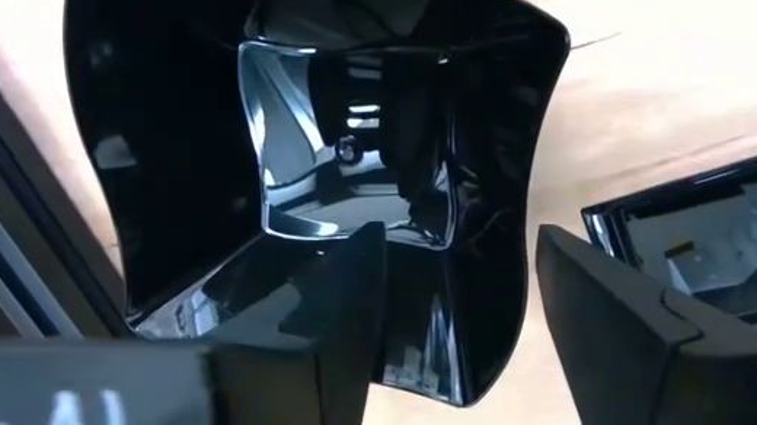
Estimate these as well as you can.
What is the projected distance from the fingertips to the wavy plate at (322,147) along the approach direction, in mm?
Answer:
13
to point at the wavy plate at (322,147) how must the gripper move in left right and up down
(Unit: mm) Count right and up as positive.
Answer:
(-36, 20)
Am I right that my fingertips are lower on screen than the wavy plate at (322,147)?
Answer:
yes
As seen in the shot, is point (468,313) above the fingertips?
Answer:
no
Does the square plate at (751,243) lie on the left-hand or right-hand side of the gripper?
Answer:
right
